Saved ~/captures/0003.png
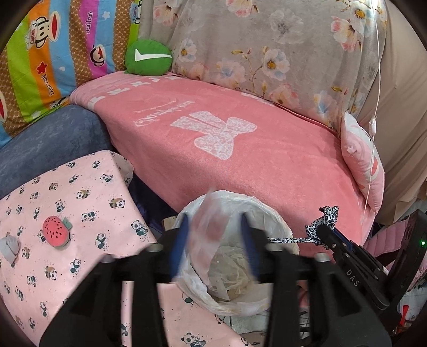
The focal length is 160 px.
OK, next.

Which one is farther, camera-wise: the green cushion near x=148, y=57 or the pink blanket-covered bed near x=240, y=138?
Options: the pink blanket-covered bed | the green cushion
the green cushion
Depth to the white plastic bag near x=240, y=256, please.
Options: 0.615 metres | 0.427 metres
0.427 metres
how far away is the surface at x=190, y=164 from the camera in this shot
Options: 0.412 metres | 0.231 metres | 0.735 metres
0.412 metres
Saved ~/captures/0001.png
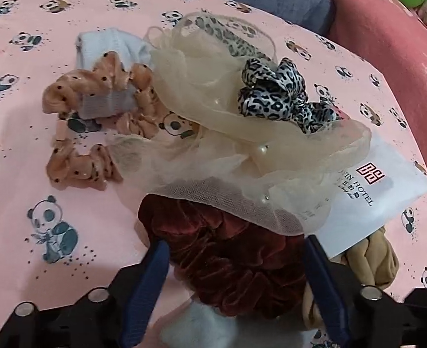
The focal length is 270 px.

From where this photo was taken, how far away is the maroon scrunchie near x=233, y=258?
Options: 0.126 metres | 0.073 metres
0.126 metres
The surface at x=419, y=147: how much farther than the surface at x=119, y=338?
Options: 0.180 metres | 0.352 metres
0.352 metres
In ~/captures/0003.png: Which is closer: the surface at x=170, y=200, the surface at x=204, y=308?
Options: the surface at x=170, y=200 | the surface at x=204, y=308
the surface at x=204, y=308
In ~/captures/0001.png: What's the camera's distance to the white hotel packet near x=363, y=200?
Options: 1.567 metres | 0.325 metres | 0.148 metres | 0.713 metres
0.148 metres
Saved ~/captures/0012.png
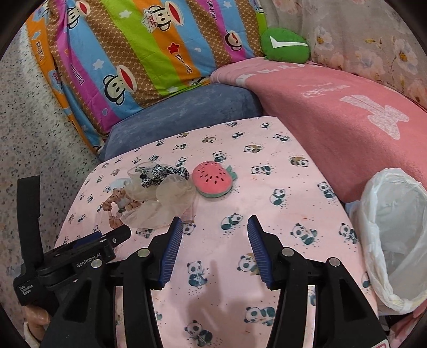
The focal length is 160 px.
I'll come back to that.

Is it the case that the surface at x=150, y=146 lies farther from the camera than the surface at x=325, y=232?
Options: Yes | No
Yes
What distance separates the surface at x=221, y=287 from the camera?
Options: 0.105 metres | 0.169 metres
0.169 metres
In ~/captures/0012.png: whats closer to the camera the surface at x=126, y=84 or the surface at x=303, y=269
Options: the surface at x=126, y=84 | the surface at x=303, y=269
the surface at x=303, y=269
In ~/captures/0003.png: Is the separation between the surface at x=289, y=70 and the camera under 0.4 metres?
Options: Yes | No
No
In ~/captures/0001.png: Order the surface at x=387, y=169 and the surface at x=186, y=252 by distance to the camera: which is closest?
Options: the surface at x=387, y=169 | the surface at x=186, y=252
the surface at x=186, y=252
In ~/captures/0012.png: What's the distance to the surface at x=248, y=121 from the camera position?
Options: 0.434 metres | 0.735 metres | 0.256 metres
0.434 metres
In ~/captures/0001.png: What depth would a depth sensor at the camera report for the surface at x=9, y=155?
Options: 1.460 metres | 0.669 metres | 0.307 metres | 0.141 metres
0.141 metres
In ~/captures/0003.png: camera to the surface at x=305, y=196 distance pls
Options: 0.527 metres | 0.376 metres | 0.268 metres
0.376 metres
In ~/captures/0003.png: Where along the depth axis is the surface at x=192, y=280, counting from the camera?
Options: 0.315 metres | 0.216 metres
0.216 metres
